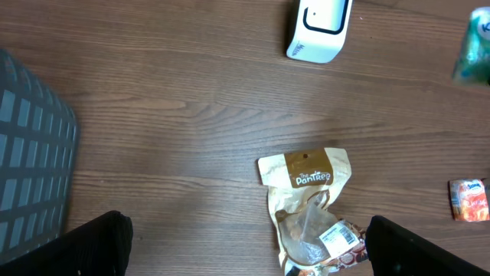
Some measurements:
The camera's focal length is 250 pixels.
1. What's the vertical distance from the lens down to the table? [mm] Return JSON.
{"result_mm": 418}
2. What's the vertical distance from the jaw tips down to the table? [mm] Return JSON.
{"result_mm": 320}
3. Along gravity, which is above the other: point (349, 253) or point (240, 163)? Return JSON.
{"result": "point (349, 253)"}
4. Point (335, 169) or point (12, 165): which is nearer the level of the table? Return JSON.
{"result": "point (335, 169)"}
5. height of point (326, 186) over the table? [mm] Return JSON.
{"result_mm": 38}
